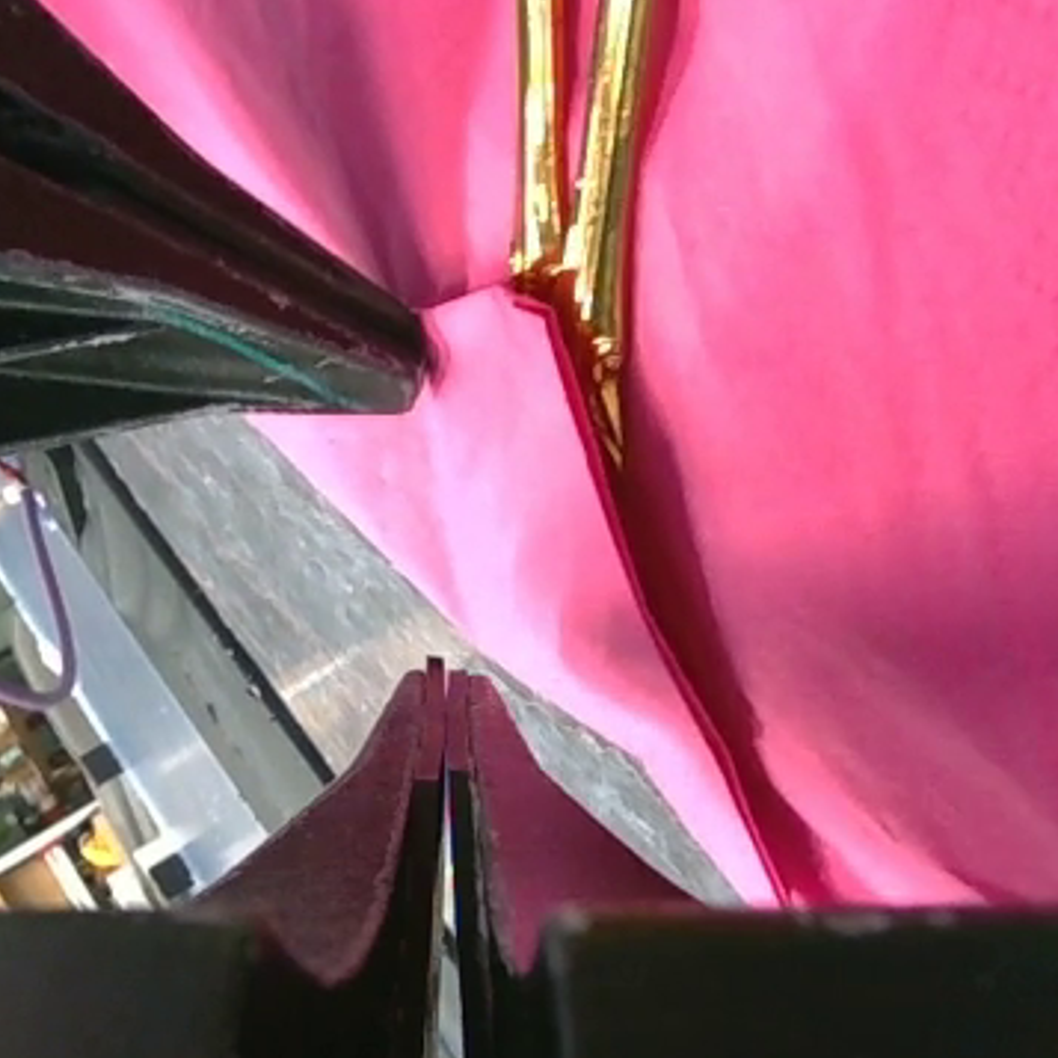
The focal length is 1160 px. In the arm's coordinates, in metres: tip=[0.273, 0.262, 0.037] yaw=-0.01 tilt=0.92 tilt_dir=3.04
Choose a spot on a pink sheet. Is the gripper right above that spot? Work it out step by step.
Pink sheet: at (1006, 591)
Spot straight below the gripper: (553, 633)
Gap right in the image ≈ 0.050 m
Gap up in the image ≈ 0.048 m
Image right, in the arm's axes = (cos(yaw), sin(yaw)) = (cos(-0.01), sin(-0.01)) = (1.000, -0.010)
Image up, in the arm's axes = (-sin(yaw), cos(yaw)) = (0.010, 1.000)
Move = gap right × image right + gap up × image up = 0.050 × (1.000, -0.010) + 0.048 × (0.010, 1.000) = (0.050, 0.048) m
New position = tip + move = (0.273, 0.262) + (0.050, 0.048) = (0.323, 0.310) m
Length of the move = √(0.050² + 0.048²) = 0.069 m
Lined up (within 0.02 m)? 0.069 ≥ 0.02, so no
